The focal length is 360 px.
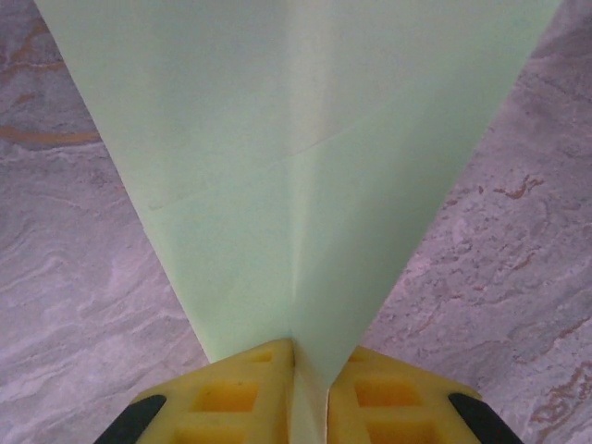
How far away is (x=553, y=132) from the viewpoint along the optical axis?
0.105 metres

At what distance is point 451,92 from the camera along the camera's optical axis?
0.323ft

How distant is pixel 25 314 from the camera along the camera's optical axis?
8.2 centimetres

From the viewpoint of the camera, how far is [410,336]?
0.330 feet

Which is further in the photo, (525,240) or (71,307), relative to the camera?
(525,240)

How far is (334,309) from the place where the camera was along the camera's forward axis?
0.095 m

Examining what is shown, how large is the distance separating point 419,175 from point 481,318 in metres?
0.046

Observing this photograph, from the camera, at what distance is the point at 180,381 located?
0.069 m

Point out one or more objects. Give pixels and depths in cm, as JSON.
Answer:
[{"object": "light-green paper plane", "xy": [296, 139], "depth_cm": 8.9}]

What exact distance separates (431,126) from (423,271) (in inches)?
1.56

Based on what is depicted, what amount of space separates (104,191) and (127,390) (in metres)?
0.049

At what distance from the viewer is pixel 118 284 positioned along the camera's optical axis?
0.086 m

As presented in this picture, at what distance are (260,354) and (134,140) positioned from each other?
5.6cm

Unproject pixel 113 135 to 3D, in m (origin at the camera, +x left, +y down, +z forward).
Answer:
(0.043, -0.020, 0.082)

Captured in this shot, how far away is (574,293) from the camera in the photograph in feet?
0.362

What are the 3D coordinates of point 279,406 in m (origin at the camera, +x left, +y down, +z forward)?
(0.003, 0.031, 0.061)

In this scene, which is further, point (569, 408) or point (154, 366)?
point (569, 408)
